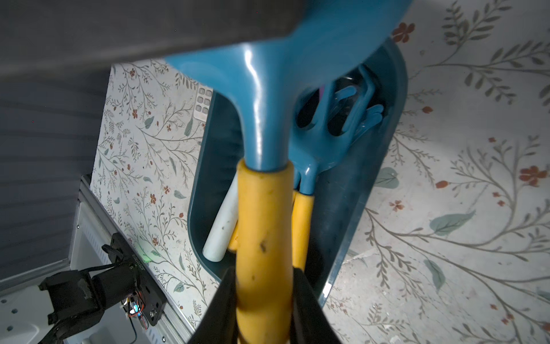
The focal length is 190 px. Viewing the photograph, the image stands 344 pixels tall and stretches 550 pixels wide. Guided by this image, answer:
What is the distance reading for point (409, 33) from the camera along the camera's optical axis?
17.2cm

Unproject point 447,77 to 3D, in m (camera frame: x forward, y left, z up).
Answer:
(0.162, -0.152, 0.072)

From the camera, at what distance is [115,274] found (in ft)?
1.202

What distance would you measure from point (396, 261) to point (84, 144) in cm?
66.8

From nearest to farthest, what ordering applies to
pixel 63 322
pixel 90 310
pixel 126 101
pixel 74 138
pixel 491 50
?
pixel 491 50 < pixel 63 322 < pixel 90 310 < pixel 126 101 < pixel 74 138

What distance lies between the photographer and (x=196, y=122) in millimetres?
302

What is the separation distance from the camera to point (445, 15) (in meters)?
0.160

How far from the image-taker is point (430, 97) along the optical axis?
0.550 feet

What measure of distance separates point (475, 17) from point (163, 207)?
44.3 cm

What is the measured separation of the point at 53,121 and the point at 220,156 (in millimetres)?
460

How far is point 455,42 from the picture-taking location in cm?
15.8

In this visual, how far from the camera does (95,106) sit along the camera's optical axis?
1.509 feet

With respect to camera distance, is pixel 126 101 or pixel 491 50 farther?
pixel 126 101

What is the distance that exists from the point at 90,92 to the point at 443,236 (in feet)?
2.171

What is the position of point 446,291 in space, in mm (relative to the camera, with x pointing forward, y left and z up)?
(170, -158, -101)

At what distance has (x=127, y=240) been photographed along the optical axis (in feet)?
1.374

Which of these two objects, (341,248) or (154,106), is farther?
(154,106)
